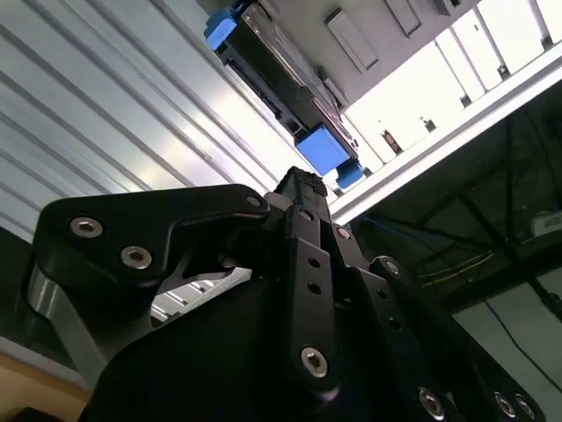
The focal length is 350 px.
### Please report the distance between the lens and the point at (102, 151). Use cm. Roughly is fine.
The camera is 37 cm from the point at (102, 151).

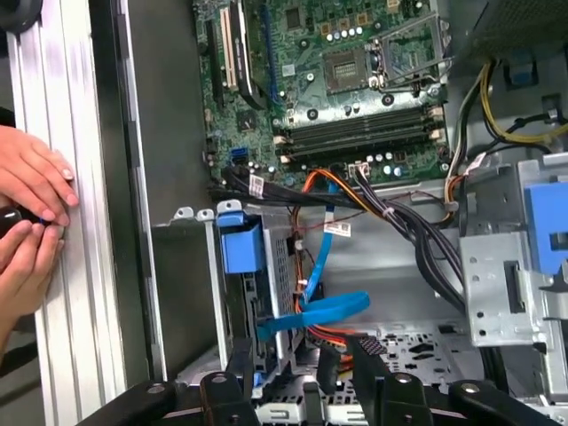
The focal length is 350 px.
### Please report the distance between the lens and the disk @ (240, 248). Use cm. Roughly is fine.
The camera is 23 cm from the disk @ (240, 248).

